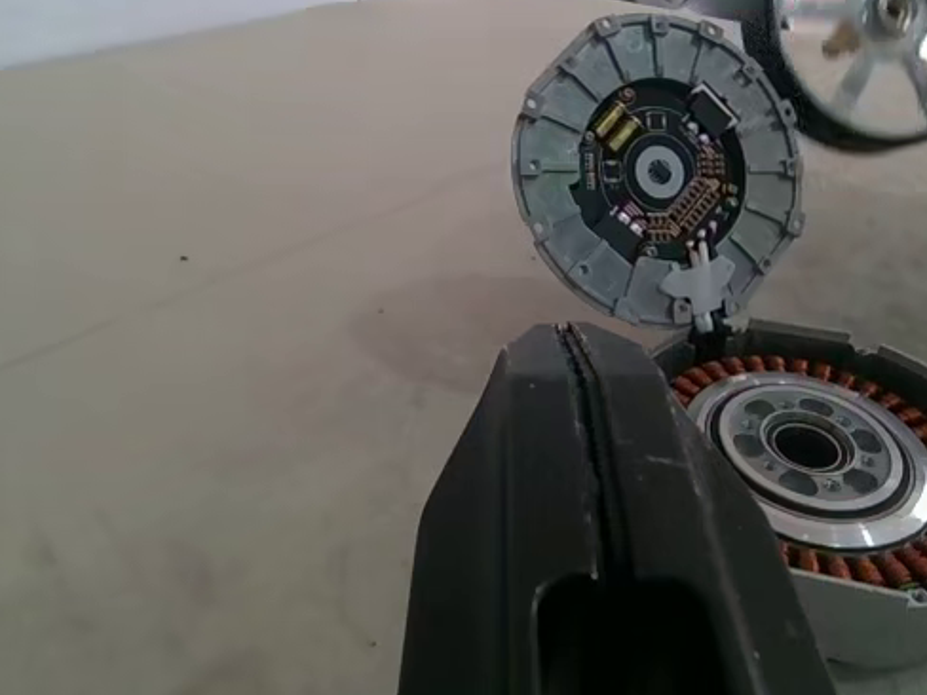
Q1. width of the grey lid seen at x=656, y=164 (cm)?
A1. Approximately 8.4 cm.

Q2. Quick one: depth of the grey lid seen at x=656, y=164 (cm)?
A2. Maybe 21.1 cm.

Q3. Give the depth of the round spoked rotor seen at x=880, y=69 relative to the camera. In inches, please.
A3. It's 9.3 in away.

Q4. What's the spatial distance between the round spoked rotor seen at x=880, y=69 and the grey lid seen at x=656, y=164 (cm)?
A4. My estimate is 8.9 cm.

